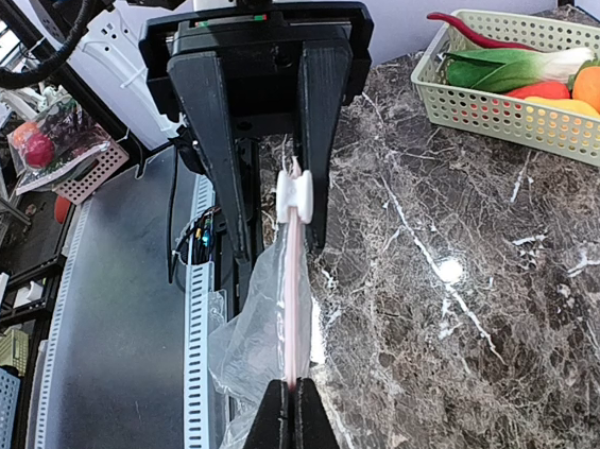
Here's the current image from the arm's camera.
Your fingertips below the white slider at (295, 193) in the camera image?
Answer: yes
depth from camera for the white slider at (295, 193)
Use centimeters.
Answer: 11.1
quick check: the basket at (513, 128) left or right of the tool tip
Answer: right
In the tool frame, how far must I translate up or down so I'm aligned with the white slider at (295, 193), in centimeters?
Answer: up: 4.4
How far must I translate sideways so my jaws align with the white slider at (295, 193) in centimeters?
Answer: right: 0.1
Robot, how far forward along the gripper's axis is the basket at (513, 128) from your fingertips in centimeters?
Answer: 33.3
